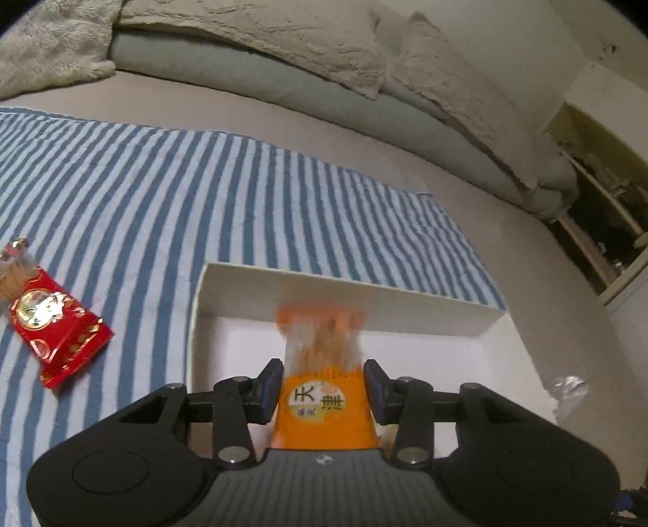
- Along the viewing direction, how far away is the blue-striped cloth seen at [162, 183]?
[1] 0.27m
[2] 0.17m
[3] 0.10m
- 1
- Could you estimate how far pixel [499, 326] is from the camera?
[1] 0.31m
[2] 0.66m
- 1
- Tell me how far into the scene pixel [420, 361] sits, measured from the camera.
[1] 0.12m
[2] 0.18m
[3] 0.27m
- 3
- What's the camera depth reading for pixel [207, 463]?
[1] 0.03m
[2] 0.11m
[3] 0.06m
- 3
